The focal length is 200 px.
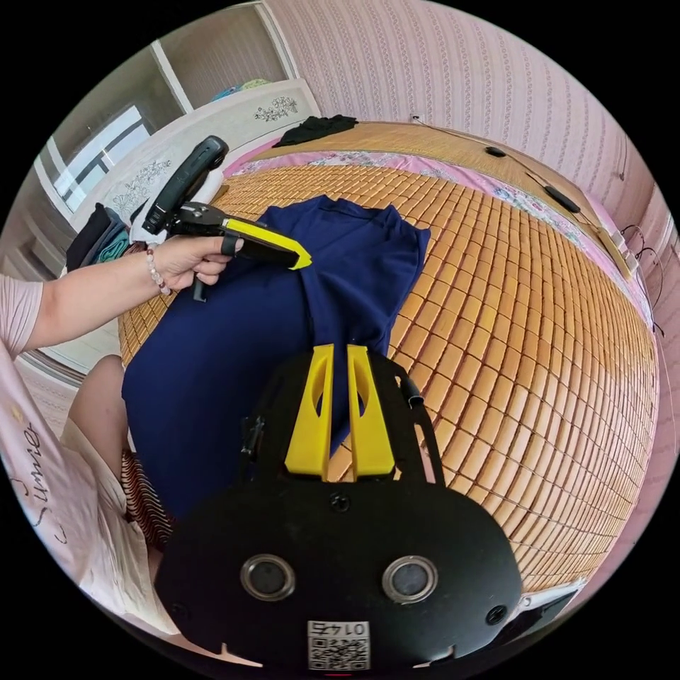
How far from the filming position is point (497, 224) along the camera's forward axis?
243mm

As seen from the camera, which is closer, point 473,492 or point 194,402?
point 473,492

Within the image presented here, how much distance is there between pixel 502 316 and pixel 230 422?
1.087 ft

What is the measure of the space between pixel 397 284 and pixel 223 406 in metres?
0.24

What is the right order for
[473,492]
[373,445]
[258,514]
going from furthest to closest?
[473,492] > [373,445] > [258,514]

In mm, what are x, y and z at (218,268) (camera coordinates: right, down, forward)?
(-143, -93, 198)

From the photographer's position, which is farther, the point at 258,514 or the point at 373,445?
the point at 373,445

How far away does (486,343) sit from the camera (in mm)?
179

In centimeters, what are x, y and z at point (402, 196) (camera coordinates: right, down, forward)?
(11.8, -28.7, 30.5)

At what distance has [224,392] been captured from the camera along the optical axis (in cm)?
20.5

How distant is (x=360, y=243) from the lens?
0.853 ft

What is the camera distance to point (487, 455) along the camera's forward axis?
0.453 ft

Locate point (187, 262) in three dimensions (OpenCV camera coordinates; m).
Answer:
(-0.163, -0.090, 0.164)

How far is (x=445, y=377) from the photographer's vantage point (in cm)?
17.6

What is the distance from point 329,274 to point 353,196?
223mm

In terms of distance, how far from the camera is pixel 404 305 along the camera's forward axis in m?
0.21

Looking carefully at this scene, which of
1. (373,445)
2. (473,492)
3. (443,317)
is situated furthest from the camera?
(443,317)

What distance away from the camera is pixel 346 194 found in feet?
1.09

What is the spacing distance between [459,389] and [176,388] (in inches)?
13.72

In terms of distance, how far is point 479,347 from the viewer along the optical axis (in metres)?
0.18

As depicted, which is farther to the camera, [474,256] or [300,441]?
[474,256]

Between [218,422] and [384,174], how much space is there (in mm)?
566
